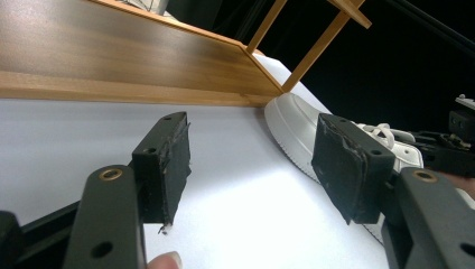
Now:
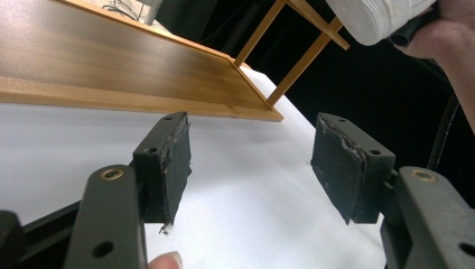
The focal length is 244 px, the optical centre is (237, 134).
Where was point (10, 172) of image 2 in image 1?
[12, 170]
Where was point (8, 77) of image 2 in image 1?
[9, 72]
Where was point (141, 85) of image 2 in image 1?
[149, 76]
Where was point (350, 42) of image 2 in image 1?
[371, 19]
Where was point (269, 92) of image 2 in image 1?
[283, 79]
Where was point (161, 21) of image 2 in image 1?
[172, 12]
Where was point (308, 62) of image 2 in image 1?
[325, 44]
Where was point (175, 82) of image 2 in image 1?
[184, 71]
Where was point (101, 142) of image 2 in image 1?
[107, 137]
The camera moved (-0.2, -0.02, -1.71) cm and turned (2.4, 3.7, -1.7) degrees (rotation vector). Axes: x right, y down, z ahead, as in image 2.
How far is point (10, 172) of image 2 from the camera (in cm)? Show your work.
Match in image 1: (12, 170)
Lens distortion: small
With the camera's turn undone = (12, 170) rotated by (-2.4, -3.7, 1.7) degrees = (-22, 176)
Shift in x = -22 - 10 = -32 px
Pixels from centre = -22 - 237 = -259 px
Depth = (focal length × move right - pixels from centre × move ahead) / shift = (244 × (-0.2) - (-259) × (-1.71)) / (-32) = (-48.8 - 442.89) / (-32) = -491.69 / (-32) = 15.4 cm
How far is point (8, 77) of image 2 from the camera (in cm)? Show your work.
Match in image 1: (9, 72)
Lens distortion: small
With the camera's turn undone = (9, 72) rotated by (-2.4, -3.7, 1.7) degrees = (-18, 72)
Shift in x = -18 - 8 = -26 px
Pixels from centre = -18 - 237 = -255 px
Depth = (focal length × move right - pixels from centre × move ahead) / shift = (244 × (-0.2) - (-255) × (-1.71)) / (-26) = (-48.8 - 436.05) / (-26) = -484.85 / (-26) = 18.6 cm
